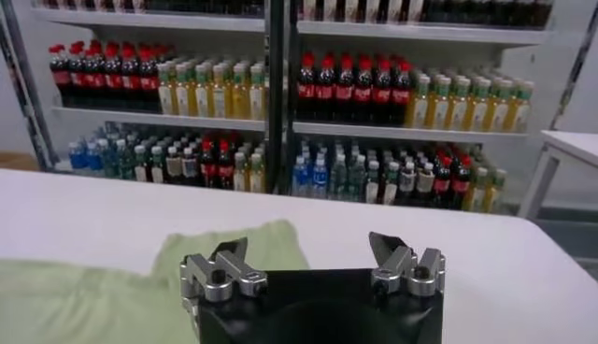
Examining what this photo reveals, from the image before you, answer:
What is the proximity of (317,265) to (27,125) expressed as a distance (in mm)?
1384

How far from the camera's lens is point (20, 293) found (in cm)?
30.8

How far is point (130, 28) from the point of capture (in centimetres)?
137.8

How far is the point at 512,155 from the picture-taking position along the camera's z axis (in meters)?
1.227

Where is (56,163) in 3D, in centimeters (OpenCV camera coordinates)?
(-109.3, -4.5, 134.7)

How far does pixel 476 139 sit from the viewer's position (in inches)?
45.23

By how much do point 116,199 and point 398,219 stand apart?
1.445ft

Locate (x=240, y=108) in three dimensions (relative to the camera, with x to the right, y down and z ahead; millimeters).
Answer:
(-245, -255, 1212)

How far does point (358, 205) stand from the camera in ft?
1.634

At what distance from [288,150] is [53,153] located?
1043 mm

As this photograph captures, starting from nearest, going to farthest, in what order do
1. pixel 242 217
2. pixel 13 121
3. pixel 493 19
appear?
pixel 242 217 → pixel 493 19 → pixel 13 121

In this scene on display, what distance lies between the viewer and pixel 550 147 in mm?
958

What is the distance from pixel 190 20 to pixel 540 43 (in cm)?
122.9

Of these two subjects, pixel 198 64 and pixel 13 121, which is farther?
pixel 13 121

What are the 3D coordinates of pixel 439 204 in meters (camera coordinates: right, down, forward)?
(0.569, 0.128, 1.264)

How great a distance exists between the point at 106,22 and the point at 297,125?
31.09 inches

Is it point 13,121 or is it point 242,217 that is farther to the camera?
point 13,121

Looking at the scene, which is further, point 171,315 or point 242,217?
point 242,217

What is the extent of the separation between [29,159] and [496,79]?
2598mm

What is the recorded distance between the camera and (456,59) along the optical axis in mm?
1378

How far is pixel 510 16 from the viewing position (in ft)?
3.445

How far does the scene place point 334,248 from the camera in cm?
40.0

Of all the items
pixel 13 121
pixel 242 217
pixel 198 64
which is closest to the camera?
pixel 242 217
